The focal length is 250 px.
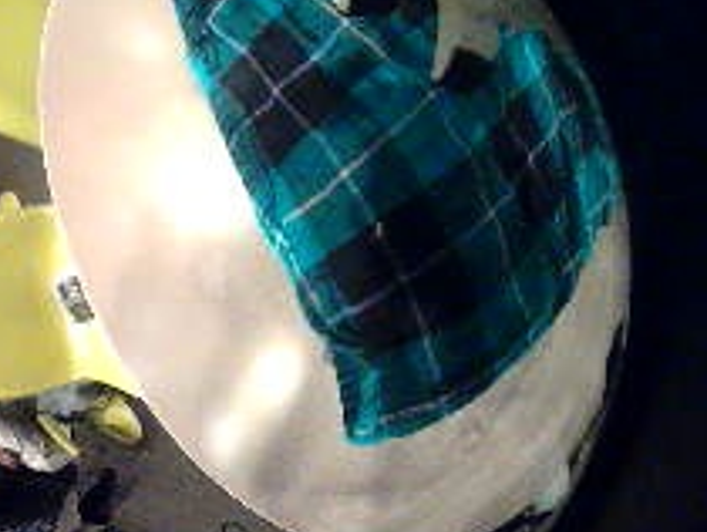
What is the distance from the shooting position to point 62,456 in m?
0.38

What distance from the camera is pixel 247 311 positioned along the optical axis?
11.0 centimetres

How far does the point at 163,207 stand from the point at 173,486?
76.91 inches

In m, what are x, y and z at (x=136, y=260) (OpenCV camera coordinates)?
(-0.104, -0.003, 0.094)

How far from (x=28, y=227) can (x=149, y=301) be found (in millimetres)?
559

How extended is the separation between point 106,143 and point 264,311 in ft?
0.41

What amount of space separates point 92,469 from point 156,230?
1278mm

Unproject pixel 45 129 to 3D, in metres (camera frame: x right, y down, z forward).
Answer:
(-0.171, -0.098, 0.062)

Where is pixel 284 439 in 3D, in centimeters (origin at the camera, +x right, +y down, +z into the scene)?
(-2.6, 9.7, 12.8)

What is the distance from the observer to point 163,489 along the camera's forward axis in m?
1.03

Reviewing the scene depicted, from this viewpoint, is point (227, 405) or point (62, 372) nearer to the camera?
point (227, 405)

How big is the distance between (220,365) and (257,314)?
0.118ft

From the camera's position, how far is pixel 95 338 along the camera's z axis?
1.199 feet

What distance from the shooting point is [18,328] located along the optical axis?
0.648ft

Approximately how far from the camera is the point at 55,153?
0.222 ft

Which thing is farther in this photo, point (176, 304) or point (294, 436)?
point (294, 436)

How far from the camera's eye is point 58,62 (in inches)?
2.14

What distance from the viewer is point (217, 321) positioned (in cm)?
10.8

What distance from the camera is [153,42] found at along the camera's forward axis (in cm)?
7.5

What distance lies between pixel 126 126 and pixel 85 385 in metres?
1.18

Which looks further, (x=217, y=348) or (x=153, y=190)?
(x=217, y=348)
